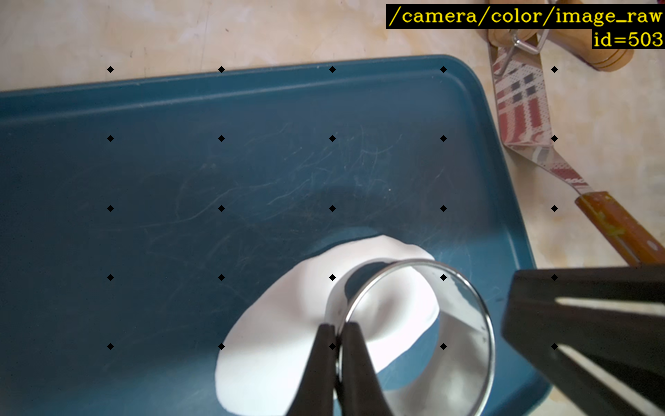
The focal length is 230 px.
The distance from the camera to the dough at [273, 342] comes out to 5.2 inches.
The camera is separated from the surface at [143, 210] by 4.9 inches.
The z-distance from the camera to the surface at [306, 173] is 6.0 inches.
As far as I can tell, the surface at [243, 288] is 5.3 inches from the camera.
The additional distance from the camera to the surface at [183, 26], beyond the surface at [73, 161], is 1.0 inches.
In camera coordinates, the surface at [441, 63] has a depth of 7.7 inches.
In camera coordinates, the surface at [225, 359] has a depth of 5.0 inches.
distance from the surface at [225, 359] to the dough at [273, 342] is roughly 1.0 inches
